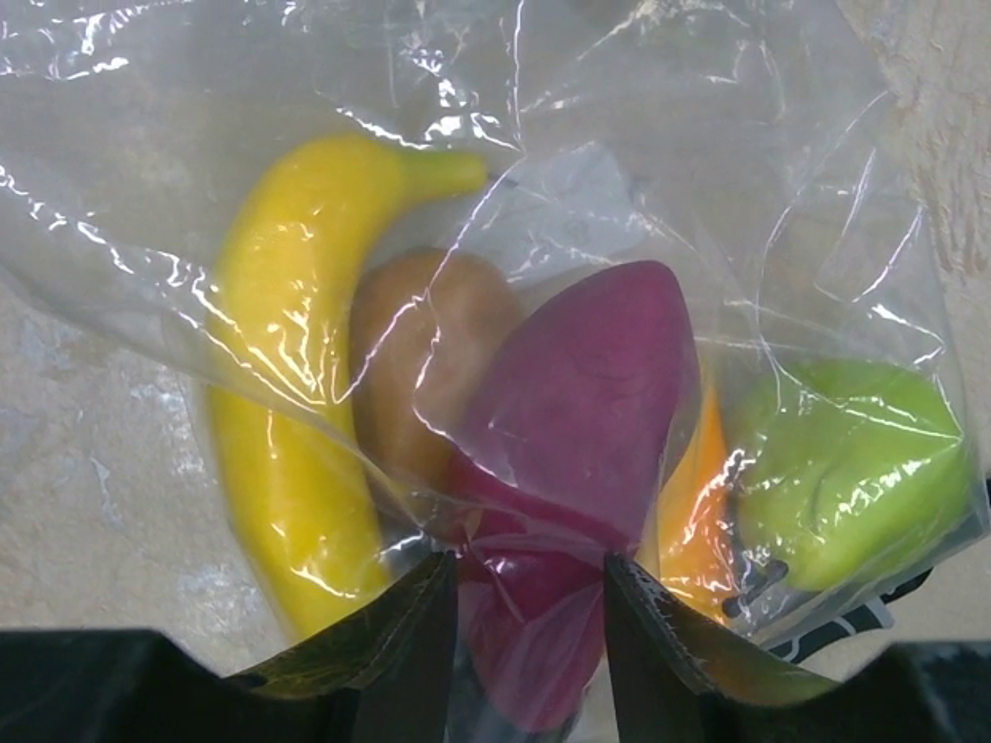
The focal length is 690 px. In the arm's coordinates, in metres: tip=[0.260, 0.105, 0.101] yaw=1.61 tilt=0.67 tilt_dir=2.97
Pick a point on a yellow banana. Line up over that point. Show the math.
Yellow banana: pixel (318, 210)
Going straight down, the gripper lands at: (527, 556)
Error right in the picture ≈ -0.047 m
Error up in the picture ≈ 0.080 m
Picture right, in the arm's axes = (cos(yaw), sin(yaw)) = (cos(1.61), sin(1.61)) = (-0.039, 0.999)
Picture up, in the arm's axes = (-sin(yaw), cos(yaw)) = (-0.999, -0.039)
Move = error right · picture right + error up · picture up = -0.047 · (-0.039, 0.999) + 0.080 · (-0.999, -0.039) = (-0.078, -0.050) m
New position = tip + move = (0.260, 0.105) + (-0.078, -0.050) = (0.182, 0.055) m
Distance to move = √((-0.078)² + (-0.050)²) = 0.093 m
Lined up before moving (within 0.02 m)? 0.093 ≥ 0.02, so no
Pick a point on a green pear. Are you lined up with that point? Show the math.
Green pear: pixel (848, 436)
Going straight down, the gripper lands at: (527, 556)
Error right in the picture ≈ 0.095 m
Error up in the picture ≈ 0.019 m
Picture right, in the arm's axes = (cos(yaw), sin(yaw)) = (cos(1.61), sin(1.61)) = (-0.039, 0.999)
Picture up, in the arm's axes = (-sin(yaw), cos(yaw)) = (-0.999, -0.039)
Move = error right · picture right + error up · picture up = 0.095 · (-0.039, 0.999) + 0.019 · (-0.999, -0.039) = (-0.023, 0.094) m
New position = tip + move = (0.260, 0.105) + (-0.023, 0.094) = (0.237, 0.199) m
Distance to move = √((-0.023)² + 0.094²) = 0.097 m
Lined up (within 0.02 m)? 0.097 ≥ 0.02, so no
